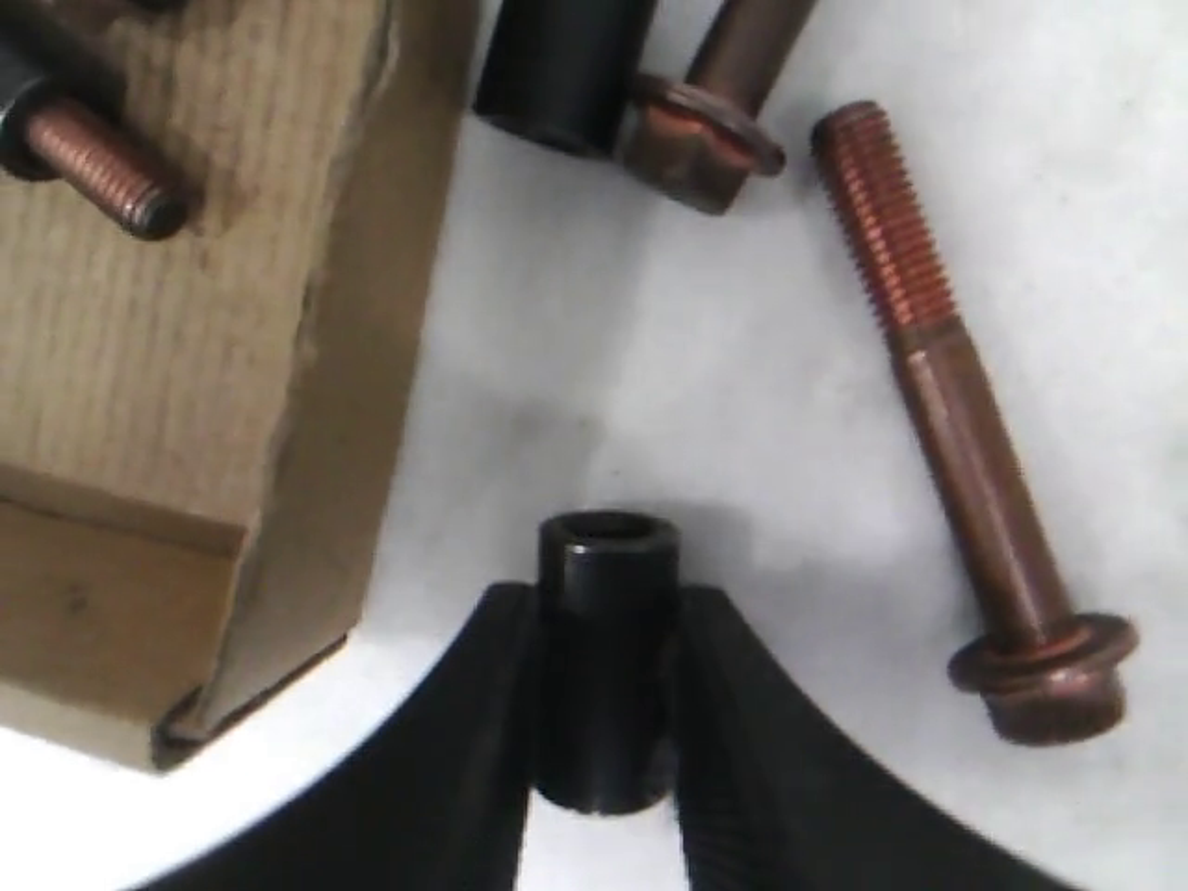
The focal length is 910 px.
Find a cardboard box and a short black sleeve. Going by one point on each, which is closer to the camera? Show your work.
Cardboard box: pixel (206, 355), depth ≈ 13.7 cm
Short black sleeve: pixel (604, 713), depth ≈ 10.6 cm
Comparison: 10.6 < 13.7
Closer to the camera: short black sleeve
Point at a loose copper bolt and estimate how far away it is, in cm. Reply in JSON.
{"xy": [966, 448], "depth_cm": 10.8}
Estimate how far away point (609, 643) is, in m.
0.11
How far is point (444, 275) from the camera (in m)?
0.13
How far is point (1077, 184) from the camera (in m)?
0.11
